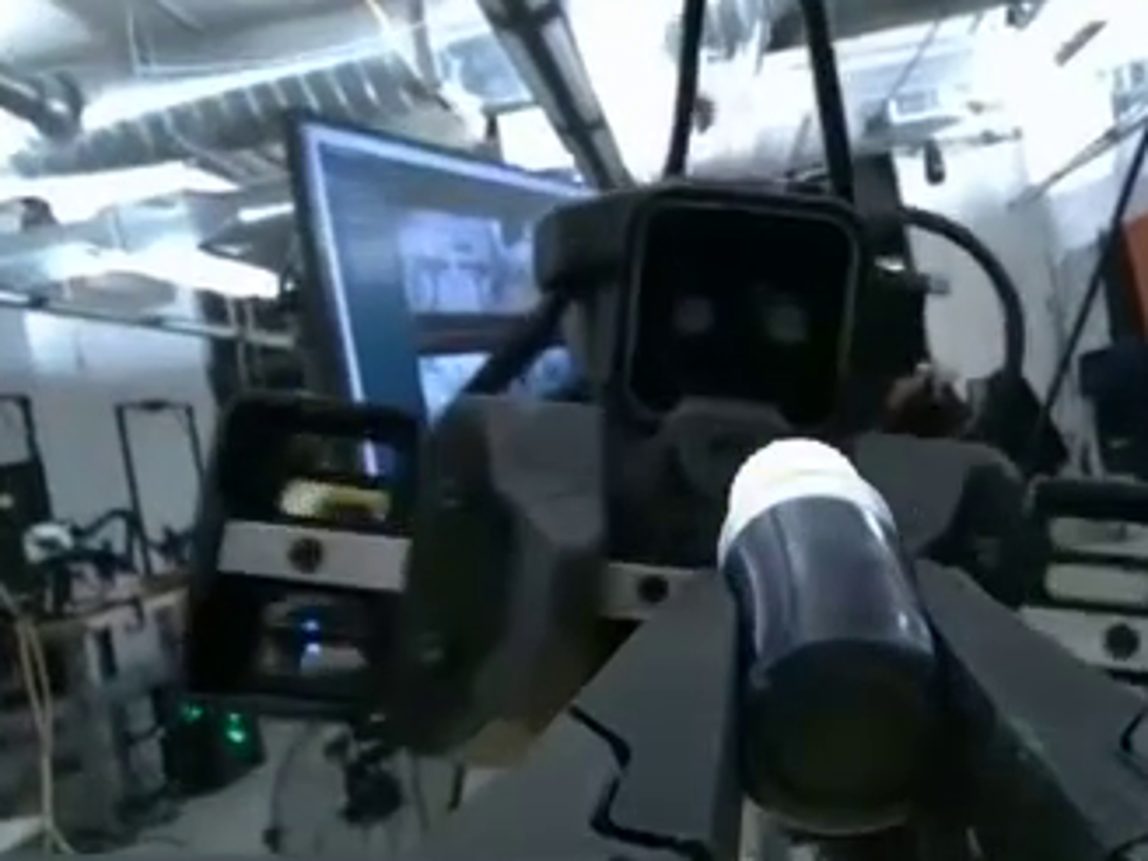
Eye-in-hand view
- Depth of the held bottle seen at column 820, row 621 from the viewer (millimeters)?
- Maybe 88 mm.
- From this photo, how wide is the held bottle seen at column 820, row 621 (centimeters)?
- Just about 1.5 cm.
